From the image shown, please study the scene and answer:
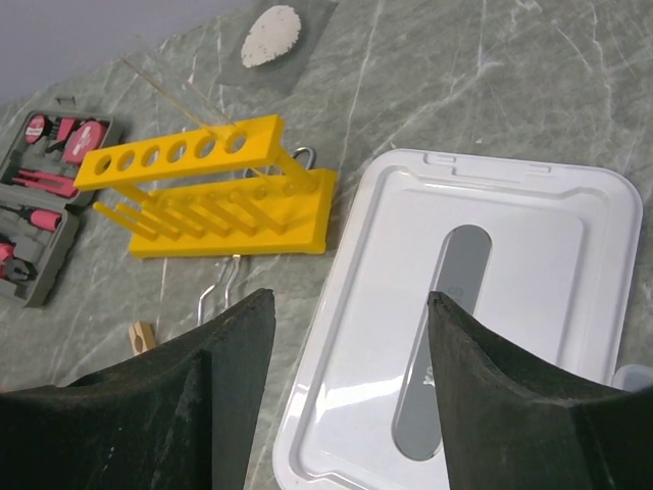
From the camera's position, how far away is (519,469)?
0.06 metres

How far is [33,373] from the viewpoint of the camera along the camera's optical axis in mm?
525

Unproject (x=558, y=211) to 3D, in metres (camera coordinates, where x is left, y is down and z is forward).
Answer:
(-0.166, -0.024, 0.302)

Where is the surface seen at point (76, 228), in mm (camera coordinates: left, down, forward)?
(300, -20, 558)

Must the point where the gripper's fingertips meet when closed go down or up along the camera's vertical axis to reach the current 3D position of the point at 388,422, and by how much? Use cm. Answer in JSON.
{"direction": "down", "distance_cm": 10.8}

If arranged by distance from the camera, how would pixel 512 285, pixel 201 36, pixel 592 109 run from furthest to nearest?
pixel 201 36, pixel 592 109, pixel 512 285

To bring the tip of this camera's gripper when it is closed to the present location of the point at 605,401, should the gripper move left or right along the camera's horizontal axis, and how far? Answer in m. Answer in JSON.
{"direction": "right", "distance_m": 0.019}

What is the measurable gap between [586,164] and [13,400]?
0.36 m

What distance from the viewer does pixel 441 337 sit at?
0.11 metres

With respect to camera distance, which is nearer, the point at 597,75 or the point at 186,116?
the point at 597,75

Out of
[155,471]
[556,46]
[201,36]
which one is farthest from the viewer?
[201,36]

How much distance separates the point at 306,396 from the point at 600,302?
220 millimetres

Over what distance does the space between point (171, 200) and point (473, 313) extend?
0.29 m

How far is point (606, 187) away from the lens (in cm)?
29.0

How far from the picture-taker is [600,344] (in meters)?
0.26

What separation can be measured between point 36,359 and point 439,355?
1.822ft

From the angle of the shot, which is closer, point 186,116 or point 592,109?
point 592,109

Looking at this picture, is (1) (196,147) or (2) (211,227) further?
(2) (211,227)

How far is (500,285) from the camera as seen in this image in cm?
30.3

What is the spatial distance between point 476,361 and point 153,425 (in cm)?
5.6

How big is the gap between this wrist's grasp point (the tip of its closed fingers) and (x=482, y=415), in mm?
79

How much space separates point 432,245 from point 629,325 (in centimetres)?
14.3

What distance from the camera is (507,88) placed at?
1.197 feet

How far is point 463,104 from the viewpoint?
1.246 ft

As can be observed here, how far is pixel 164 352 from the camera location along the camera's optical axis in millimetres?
93

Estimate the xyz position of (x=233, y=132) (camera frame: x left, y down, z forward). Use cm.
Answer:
(7.2, -8.8, 35.3)

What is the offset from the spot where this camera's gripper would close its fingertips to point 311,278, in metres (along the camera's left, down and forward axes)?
(0.020, 0.011, 0.246)
